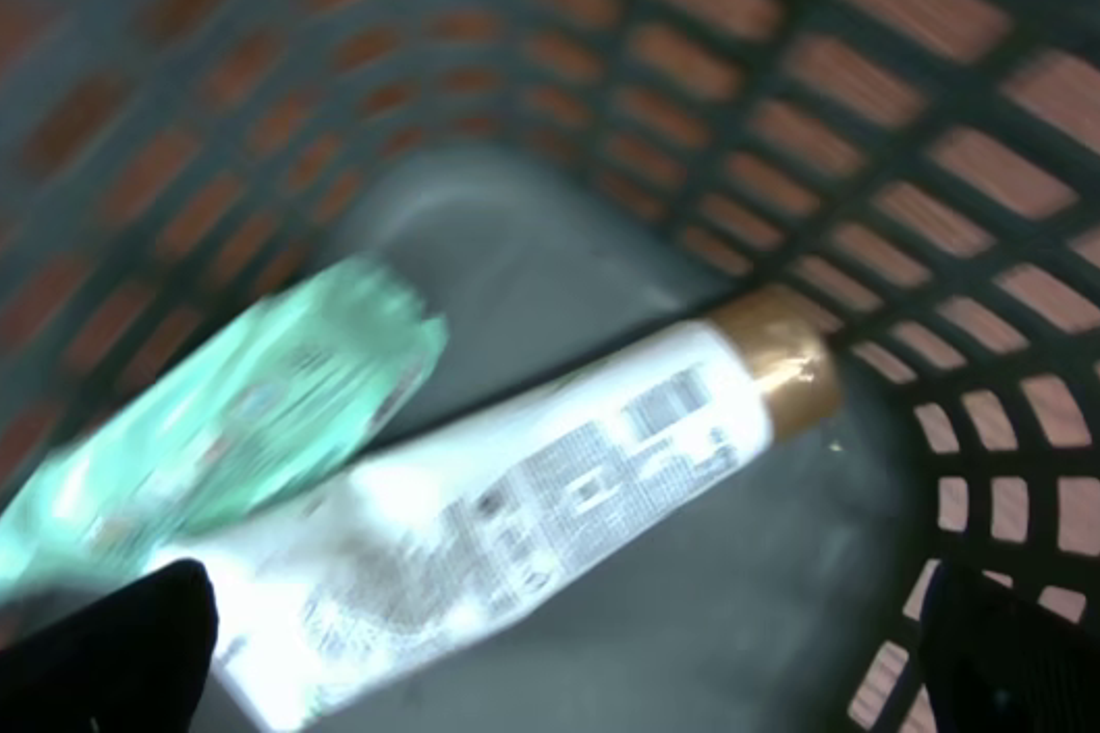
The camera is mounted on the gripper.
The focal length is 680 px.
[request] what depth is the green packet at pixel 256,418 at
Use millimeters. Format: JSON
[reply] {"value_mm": 202}
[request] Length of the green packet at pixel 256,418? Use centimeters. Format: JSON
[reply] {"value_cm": 15.6}
